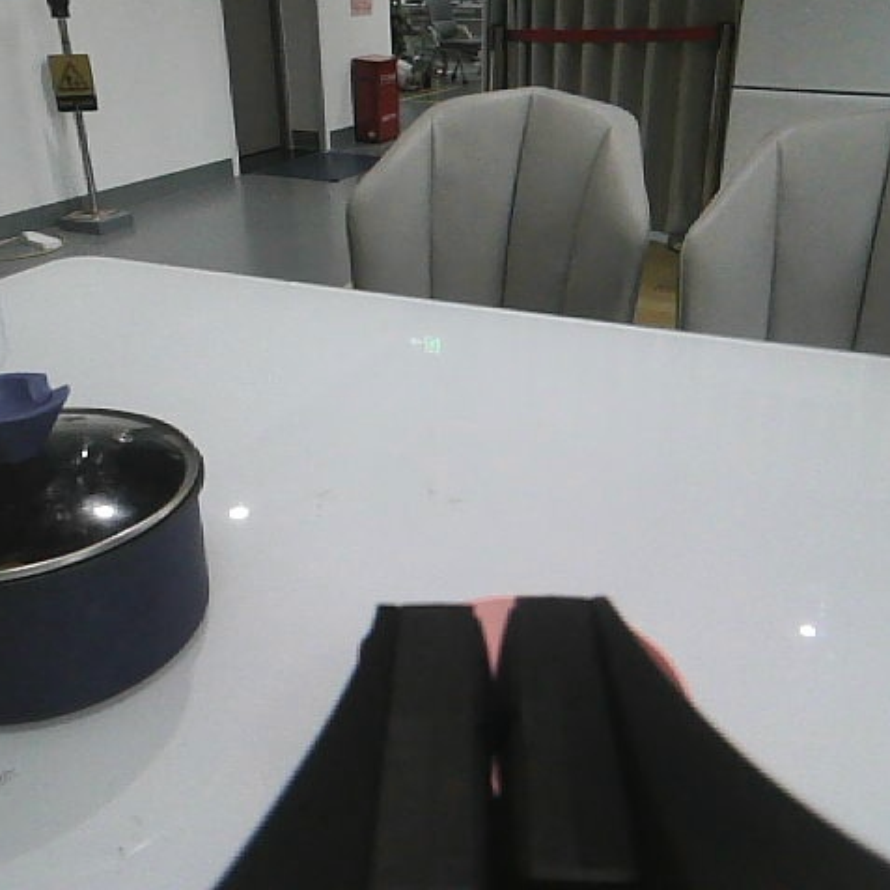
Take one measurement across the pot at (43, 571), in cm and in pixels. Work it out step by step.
Physical size ≈ 16.7 cm
Opposite edges: (43, 377), (43, 717)
Size in the image = 717 - 377 = 340 px
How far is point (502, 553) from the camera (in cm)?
57.5
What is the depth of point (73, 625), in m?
0.42
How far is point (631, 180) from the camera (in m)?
1.33
